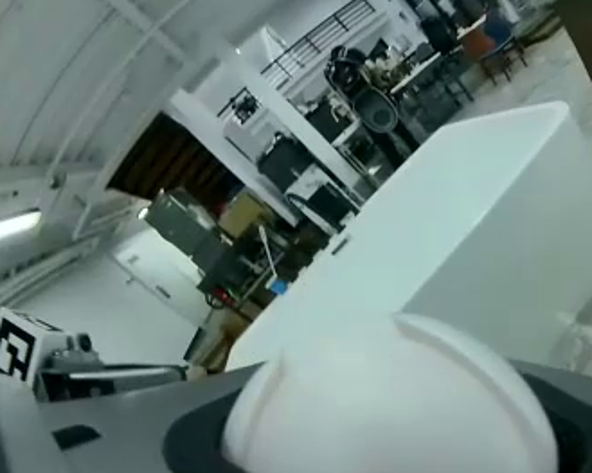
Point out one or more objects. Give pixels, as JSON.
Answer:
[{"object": "white cap", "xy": [391, 466]}]

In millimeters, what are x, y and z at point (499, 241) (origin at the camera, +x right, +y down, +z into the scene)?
(416, 15, 460)

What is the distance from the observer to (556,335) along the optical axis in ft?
1.774

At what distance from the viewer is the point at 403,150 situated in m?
2.619

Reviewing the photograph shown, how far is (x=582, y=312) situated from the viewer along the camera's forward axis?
514 millimetres

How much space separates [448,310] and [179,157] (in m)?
4.462

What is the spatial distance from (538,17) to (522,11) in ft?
2.158

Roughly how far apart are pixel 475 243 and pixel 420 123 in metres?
3.256

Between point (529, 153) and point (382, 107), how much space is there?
2053 mm

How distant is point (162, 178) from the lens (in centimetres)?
431.5

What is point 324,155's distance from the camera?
314.9 centimetres

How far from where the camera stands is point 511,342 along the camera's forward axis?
53.4 centimetres

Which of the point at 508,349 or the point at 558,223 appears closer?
the point at 558,223

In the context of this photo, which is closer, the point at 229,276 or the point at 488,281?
the point at 488,281

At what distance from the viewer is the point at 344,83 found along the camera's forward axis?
2244 mm

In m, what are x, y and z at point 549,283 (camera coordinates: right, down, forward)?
(0.633, 0.133, 0.492)

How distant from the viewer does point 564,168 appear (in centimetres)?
42.0
